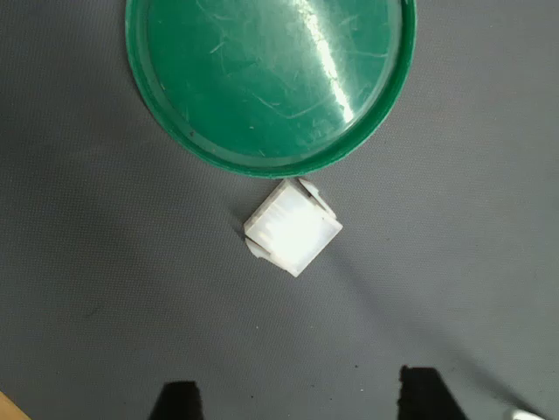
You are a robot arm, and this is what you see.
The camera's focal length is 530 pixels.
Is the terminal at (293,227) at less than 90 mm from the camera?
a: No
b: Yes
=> a
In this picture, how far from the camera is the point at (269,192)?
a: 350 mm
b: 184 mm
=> b
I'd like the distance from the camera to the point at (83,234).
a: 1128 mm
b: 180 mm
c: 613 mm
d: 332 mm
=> b
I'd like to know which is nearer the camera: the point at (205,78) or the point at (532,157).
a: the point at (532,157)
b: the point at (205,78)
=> b
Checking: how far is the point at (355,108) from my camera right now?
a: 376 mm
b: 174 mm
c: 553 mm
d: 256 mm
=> b
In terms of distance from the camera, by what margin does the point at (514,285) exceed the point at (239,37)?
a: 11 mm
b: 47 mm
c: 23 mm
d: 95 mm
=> b
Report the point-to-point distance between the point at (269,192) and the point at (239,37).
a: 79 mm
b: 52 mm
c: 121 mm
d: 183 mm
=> b
